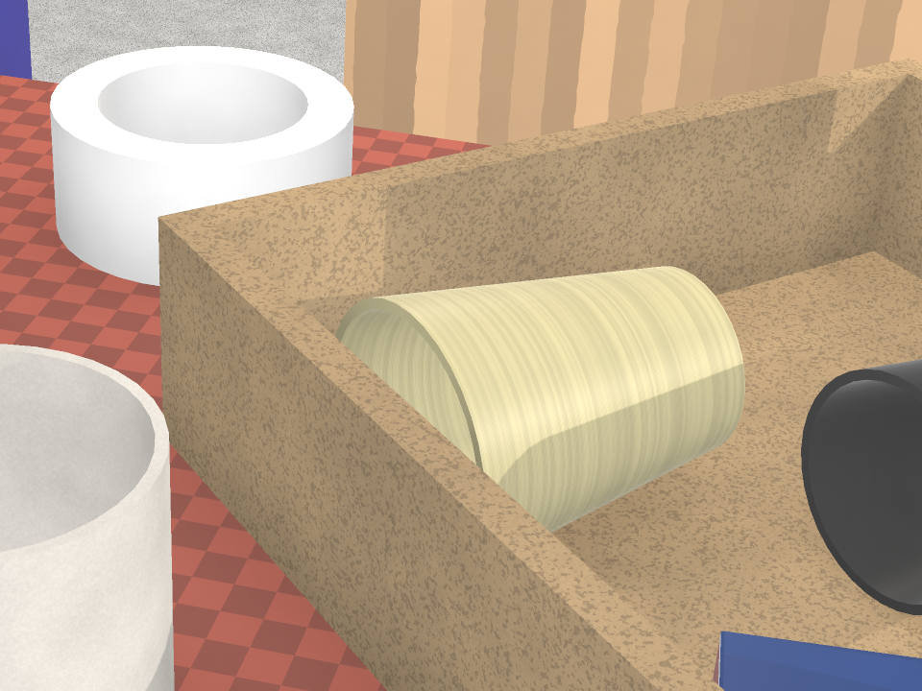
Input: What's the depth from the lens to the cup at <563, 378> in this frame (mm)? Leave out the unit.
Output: 478
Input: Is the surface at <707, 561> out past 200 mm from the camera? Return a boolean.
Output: true
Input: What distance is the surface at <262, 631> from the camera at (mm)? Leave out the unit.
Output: 488
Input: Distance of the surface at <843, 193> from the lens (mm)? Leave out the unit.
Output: 673
